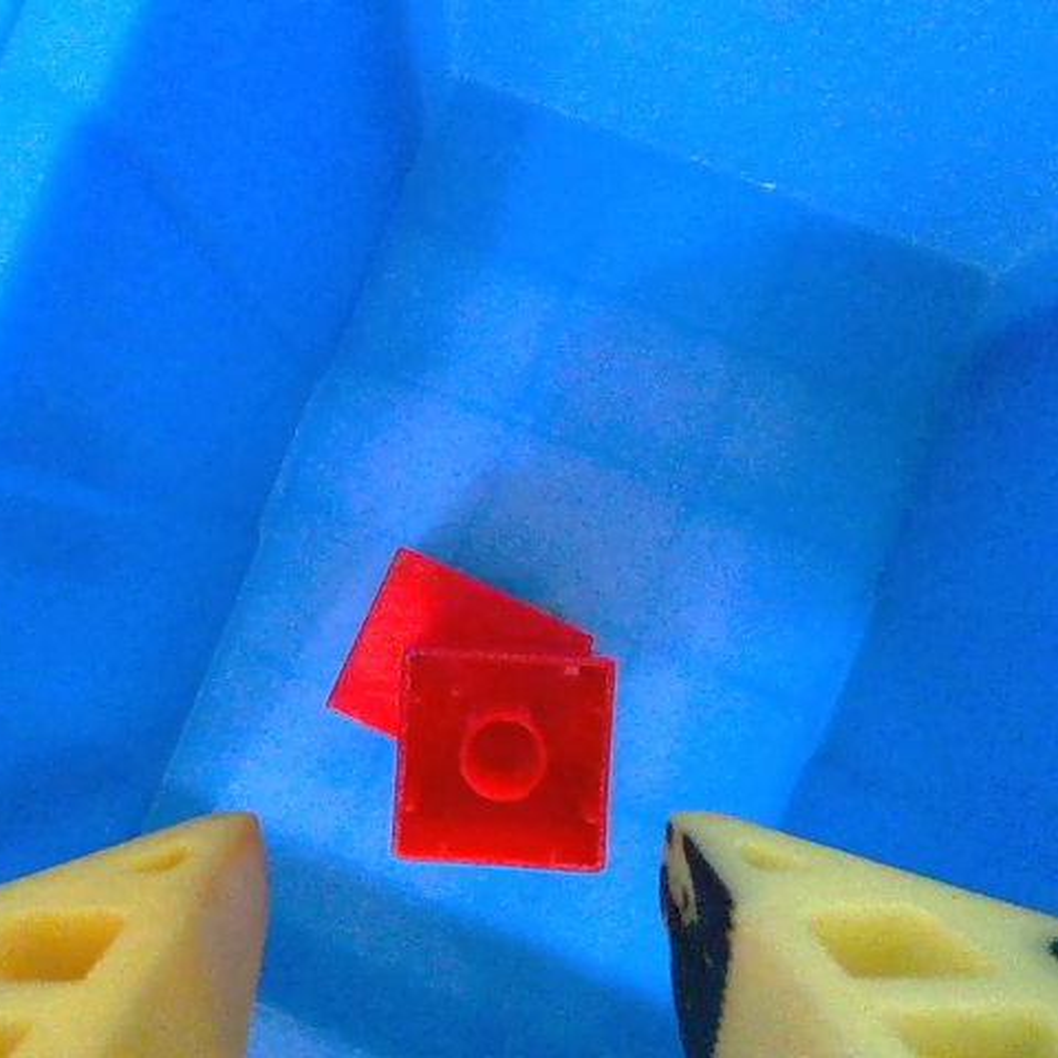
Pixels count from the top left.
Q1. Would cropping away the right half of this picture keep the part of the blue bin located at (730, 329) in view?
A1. no

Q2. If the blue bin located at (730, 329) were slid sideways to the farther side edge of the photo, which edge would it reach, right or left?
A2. left

